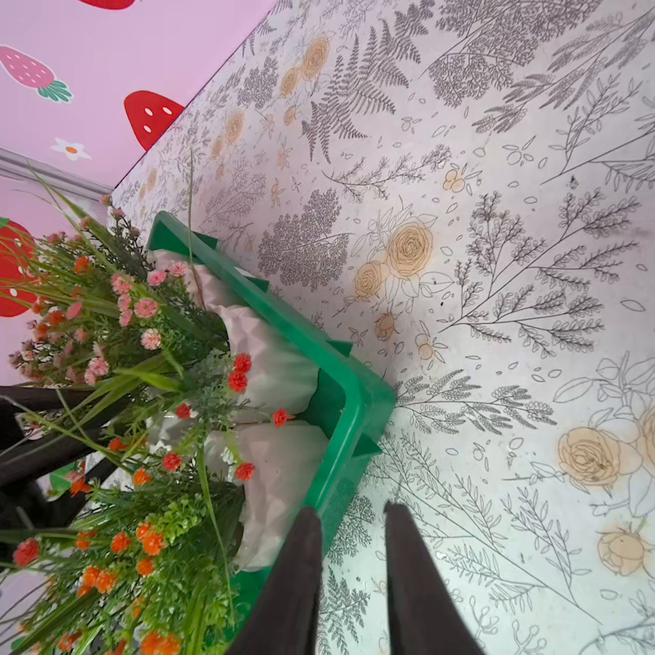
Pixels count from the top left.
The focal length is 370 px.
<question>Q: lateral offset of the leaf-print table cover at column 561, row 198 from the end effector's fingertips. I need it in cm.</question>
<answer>right by 11.8</answer>
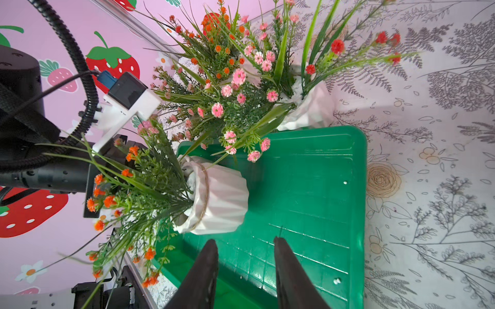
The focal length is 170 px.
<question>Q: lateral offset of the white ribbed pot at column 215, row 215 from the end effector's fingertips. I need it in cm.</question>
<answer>left by 3.5</answer>
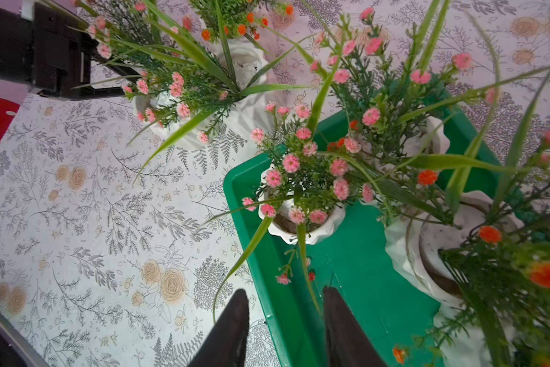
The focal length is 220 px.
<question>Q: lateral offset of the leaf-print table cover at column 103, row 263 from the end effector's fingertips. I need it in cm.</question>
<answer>left by 27.9</answer>
